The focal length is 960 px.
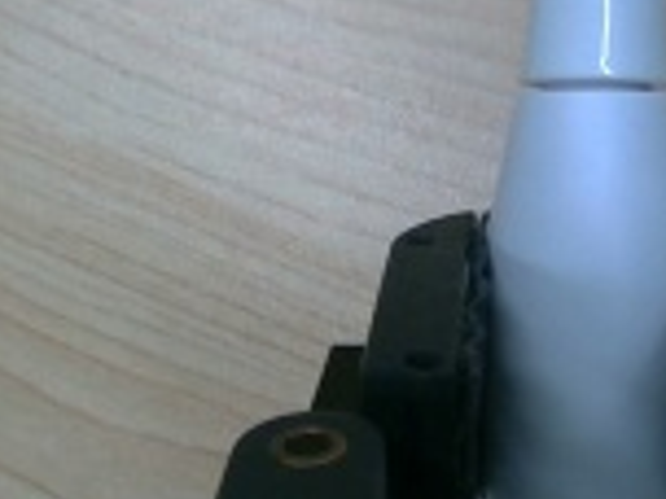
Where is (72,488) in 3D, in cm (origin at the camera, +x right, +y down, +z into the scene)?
(-3.8, 3.6, 15.3)

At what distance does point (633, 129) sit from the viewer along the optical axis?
8.5cm

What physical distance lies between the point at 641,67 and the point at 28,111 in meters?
0.11

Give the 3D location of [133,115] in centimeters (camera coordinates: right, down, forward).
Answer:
(-3.1, -2.1, 16.0)

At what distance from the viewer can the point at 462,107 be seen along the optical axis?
14.5 centimetres

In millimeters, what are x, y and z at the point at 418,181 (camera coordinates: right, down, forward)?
(13, -10, 146)

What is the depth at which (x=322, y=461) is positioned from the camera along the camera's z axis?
70 mm

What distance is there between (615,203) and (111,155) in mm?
97

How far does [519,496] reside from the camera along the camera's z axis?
90 millimetres

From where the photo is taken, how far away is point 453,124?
145mm

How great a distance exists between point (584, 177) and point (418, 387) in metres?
0.03

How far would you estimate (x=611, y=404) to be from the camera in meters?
0.09

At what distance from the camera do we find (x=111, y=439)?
0.501ft

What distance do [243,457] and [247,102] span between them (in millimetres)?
93

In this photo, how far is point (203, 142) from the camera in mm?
156

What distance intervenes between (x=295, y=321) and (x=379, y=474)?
3.16 inches

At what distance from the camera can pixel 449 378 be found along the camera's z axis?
0.07 metres
